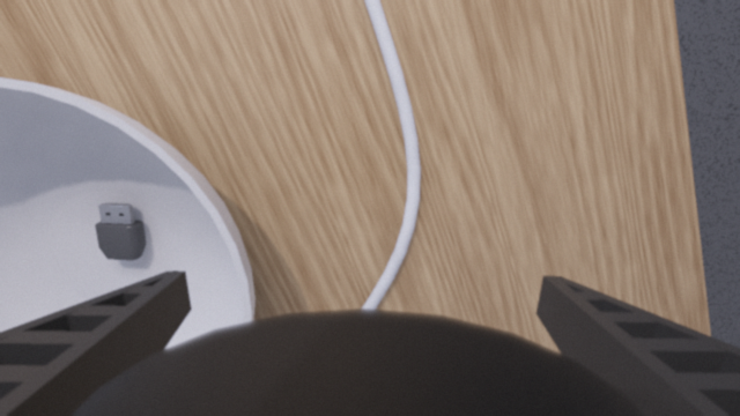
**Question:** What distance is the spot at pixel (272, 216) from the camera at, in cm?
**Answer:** 18.1 cm, roughly.

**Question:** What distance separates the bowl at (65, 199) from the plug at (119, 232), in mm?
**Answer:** Looks like 34 mm.

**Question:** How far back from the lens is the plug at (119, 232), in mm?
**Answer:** The camera is 168 mm from the plug at (119, 232).

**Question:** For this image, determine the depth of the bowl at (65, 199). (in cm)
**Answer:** Looks like 17.3 cm.

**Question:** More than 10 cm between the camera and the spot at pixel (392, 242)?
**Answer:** Yes.

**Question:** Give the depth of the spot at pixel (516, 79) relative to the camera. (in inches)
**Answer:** Somewhere near 6.4 in.

